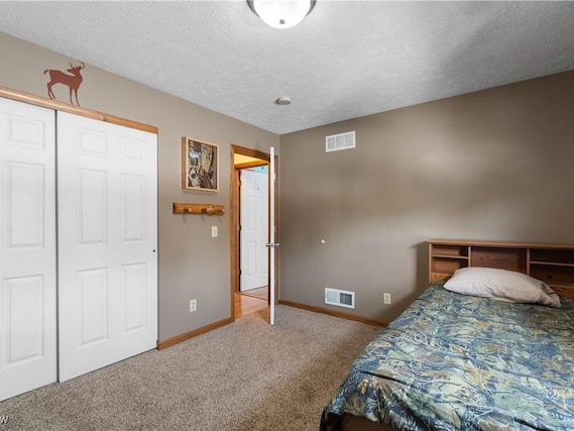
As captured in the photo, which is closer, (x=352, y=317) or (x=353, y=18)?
(x=353, y=18)

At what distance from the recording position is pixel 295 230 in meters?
3.91

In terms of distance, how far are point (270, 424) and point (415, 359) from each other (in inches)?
39.4

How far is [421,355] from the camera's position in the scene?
124 cm

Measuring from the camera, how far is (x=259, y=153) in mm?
3703

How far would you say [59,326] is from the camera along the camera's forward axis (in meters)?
2.01

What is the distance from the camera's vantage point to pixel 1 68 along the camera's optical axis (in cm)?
176

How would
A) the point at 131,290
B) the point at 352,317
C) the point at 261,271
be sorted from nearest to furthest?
the point at 131,290 → the point at 352,317 → the point at 261,271

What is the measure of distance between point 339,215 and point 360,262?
614mm

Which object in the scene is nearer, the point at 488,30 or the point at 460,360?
the point at 460,360

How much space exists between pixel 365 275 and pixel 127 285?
2454 millimetres

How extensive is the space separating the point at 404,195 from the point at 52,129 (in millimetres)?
3148

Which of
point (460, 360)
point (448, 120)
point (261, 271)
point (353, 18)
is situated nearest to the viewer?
point (460, 360)

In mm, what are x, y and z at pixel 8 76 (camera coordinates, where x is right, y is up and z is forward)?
(-1808, 904, 1786)

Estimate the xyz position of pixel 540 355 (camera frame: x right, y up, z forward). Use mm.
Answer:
(1078, -598, 1270)

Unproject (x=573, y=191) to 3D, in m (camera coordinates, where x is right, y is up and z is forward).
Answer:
(2.26, 0.19, 2.36)

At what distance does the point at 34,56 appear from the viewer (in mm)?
1890

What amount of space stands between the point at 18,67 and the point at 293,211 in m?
2.96

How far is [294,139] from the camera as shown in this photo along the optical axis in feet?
12.9

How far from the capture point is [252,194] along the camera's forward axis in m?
5.02

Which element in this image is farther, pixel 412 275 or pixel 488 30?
pixel 412 275

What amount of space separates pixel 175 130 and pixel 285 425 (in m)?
2.55

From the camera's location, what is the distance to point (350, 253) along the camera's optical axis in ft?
11.3
